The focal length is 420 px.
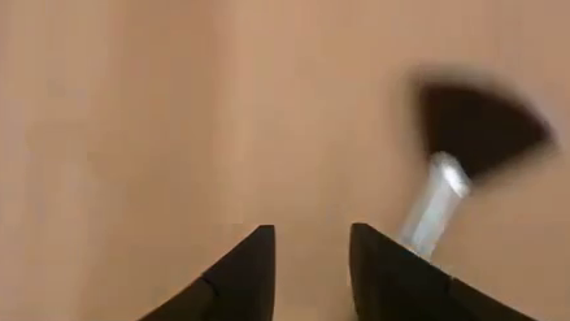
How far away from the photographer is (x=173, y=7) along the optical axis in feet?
0.55

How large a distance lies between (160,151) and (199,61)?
0.04 metres

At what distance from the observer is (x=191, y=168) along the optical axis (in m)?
0.16

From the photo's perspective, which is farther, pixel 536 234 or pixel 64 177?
pixel 64 177

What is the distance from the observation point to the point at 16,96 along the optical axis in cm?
17.4

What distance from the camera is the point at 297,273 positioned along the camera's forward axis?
0.489 feet

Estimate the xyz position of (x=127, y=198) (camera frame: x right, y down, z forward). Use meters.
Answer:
(-0.061, 0.015, 0.162)

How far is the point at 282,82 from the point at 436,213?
72 millimetres

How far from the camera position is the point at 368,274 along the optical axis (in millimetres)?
89

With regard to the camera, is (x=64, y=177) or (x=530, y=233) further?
(x=64, y=177)

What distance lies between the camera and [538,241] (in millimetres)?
138

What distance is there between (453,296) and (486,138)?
0.304ft

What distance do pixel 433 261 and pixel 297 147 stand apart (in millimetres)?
61

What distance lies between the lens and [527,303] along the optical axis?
13.7 cm

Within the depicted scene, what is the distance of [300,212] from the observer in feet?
0.50

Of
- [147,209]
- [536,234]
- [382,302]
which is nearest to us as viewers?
[382,302]

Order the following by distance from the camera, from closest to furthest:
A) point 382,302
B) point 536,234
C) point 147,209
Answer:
point 382,302, point 536,234, point 147,209

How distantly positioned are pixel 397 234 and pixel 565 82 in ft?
0.25

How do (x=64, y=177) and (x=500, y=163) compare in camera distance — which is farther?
(x=64, y=177)

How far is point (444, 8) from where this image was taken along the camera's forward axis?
15.1 centimetres

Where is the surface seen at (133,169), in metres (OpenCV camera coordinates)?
(-0.059, 0.004, 0.163)

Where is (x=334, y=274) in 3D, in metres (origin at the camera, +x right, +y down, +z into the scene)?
(0.017, 0.040, 0.147)

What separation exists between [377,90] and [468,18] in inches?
1.58
